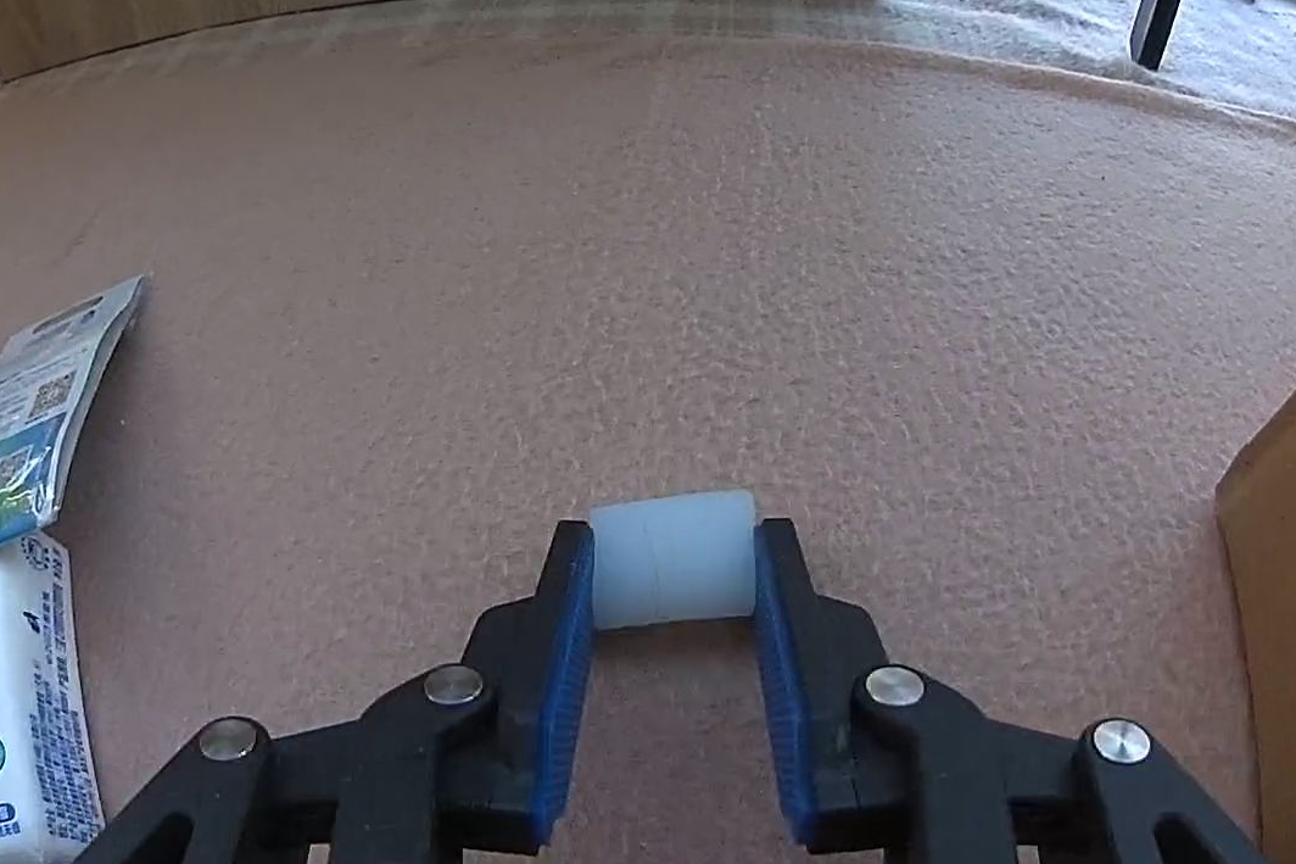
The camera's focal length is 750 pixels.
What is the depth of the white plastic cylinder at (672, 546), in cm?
12.7
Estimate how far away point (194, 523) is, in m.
0.136
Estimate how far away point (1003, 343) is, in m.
0.155
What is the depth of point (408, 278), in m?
0.178
